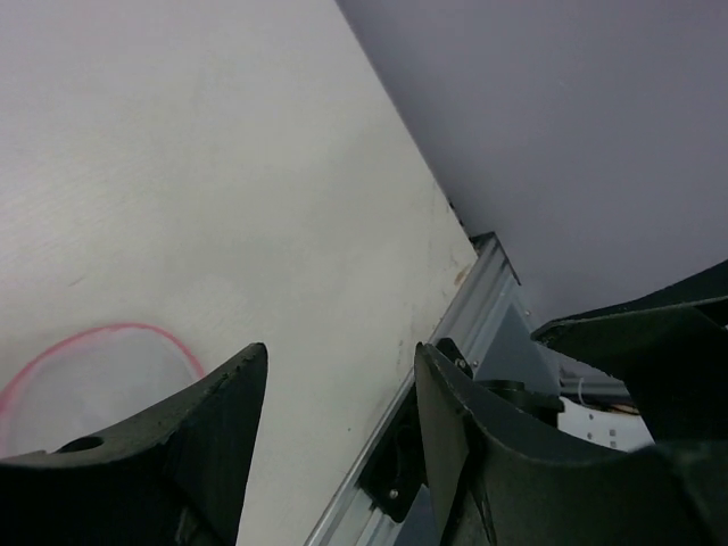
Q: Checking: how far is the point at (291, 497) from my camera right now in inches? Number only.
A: 14.5
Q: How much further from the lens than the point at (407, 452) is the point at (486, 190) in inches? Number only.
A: 6.5
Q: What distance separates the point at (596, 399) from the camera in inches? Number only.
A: 26.3
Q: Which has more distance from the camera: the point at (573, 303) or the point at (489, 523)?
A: point at (573, 303)
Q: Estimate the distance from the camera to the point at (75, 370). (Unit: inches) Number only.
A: 10.9
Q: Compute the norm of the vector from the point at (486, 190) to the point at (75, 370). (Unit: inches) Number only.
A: 20.2
